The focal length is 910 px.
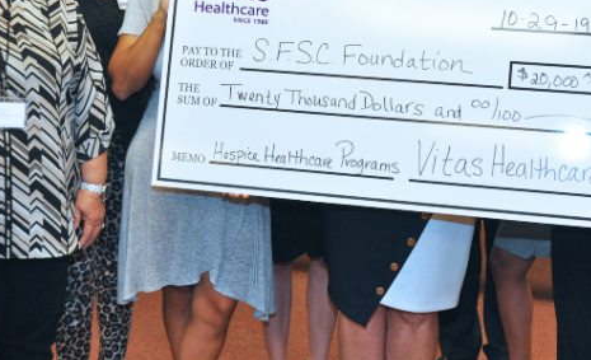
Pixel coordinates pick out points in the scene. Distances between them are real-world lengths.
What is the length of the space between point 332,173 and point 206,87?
0.37m

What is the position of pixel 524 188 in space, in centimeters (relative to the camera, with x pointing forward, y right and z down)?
(202, 51, 2)

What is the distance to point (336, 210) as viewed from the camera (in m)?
2.29

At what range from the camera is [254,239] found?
2389 millimetres

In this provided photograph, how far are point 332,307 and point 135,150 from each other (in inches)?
32.4

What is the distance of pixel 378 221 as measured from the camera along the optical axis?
2.24m

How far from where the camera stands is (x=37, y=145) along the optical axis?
1.97 metres

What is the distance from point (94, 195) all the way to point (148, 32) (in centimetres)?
42

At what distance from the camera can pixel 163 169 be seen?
221cm

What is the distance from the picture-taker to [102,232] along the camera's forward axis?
262cm

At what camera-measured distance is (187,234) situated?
2.38m

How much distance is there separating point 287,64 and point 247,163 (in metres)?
0.25

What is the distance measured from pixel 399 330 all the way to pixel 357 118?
59cm

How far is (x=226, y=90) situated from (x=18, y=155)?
0.50 m

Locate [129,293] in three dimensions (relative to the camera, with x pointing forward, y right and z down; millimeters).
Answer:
(2396, -424, 288)

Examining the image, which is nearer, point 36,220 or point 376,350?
point 36,220

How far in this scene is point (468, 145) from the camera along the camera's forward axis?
205cm

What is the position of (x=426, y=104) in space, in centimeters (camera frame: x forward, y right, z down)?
(207, 30, -17)

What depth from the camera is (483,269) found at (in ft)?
14.6

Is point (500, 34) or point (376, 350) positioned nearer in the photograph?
point (500, 34)
